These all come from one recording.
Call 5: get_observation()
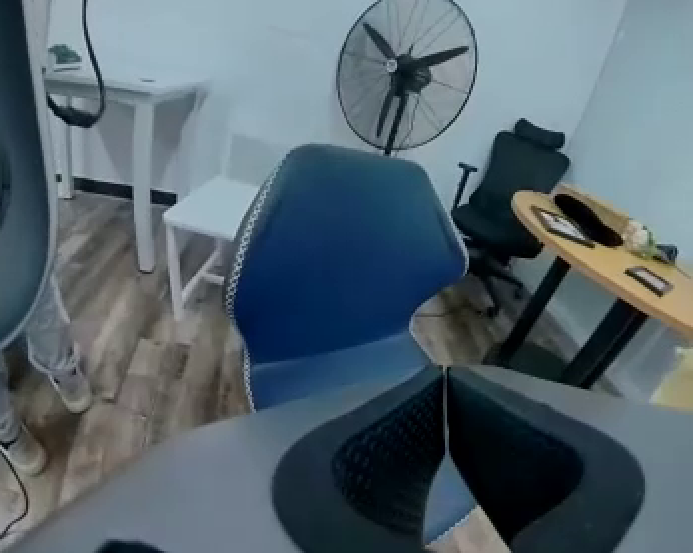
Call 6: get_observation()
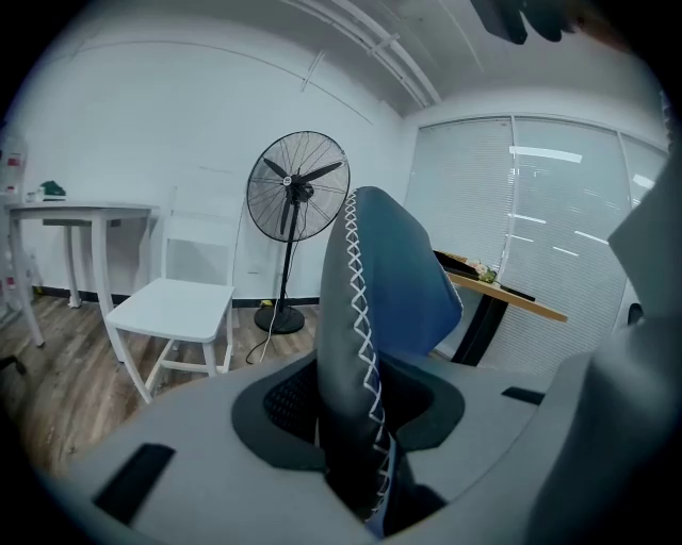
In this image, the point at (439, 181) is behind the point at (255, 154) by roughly 15 in.
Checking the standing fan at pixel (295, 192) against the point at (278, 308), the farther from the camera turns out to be the point at (278, 308).
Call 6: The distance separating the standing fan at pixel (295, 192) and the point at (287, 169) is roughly 7 in.
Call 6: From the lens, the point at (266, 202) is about 39 in away.
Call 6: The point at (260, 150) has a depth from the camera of 37 in.
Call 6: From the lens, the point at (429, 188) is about 56 in away.
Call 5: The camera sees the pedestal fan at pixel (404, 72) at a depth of 44 in.
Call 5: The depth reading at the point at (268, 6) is 45 in.
